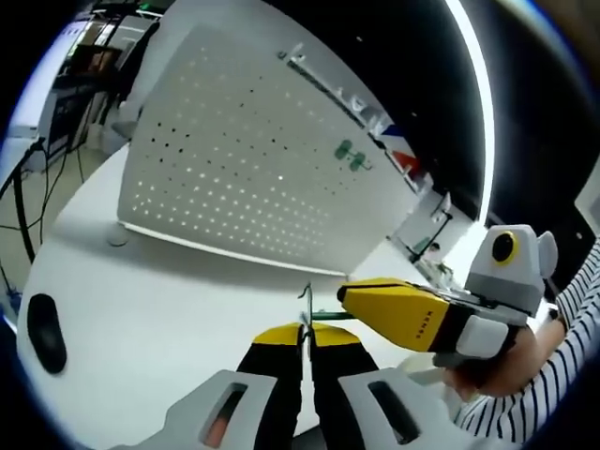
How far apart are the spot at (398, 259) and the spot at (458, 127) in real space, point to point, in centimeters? roughly 263.2cm
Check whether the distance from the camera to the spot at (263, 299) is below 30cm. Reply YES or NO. NO
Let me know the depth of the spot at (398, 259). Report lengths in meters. roughly 1.635m
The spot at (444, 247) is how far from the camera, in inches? roughly 173.3in
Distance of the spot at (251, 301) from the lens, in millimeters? roughly 354mm
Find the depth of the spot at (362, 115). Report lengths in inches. roughly 100.1in
